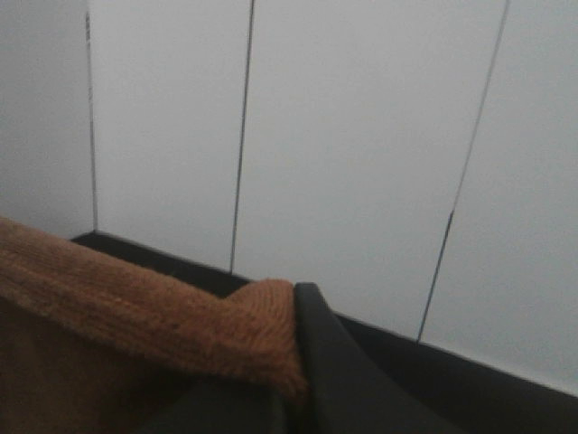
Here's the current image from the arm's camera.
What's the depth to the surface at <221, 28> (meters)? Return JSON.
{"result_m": 0.677}
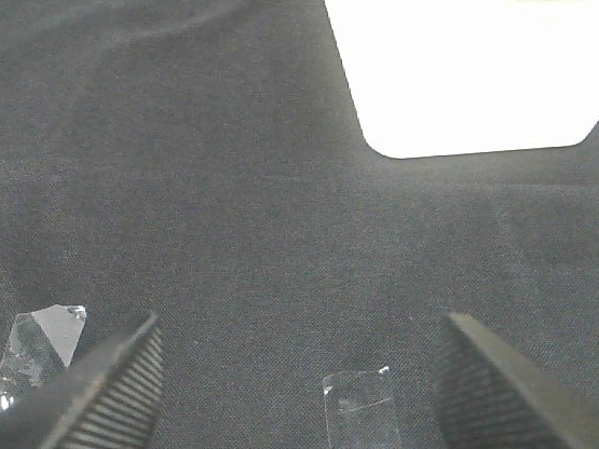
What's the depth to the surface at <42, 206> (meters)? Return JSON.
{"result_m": 0.454}
